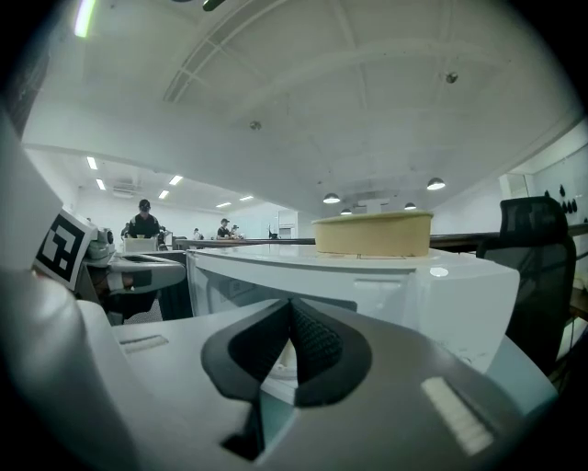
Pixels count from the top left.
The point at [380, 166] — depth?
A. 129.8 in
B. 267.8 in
A.
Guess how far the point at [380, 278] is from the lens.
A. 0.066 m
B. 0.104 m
B.
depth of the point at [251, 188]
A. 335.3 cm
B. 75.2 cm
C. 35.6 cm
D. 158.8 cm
A.
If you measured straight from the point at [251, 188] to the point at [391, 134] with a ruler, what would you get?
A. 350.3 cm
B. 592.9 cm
A.
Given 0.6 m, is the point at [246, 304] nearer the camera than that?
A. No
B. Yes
B.
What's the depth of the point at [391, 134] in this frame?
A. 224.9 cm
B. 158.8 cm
A.
